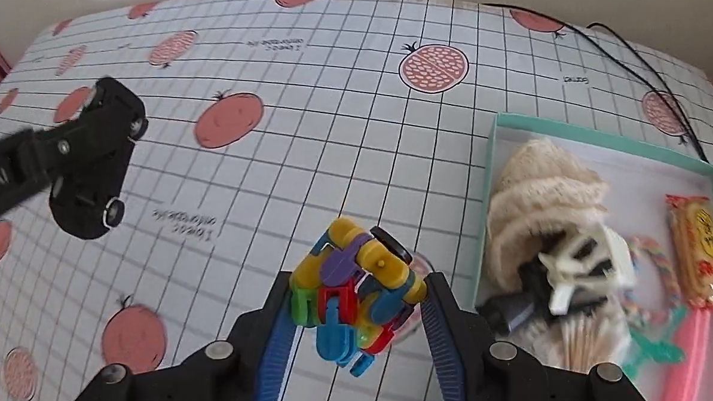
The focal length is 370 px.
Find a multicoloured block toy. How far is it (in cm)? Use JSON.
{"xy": [354, 287], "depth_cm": 10.0}
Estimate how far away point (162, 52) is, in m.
0.408
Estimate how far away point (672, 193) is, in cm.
23.4
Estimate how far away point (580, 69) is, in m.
0.317
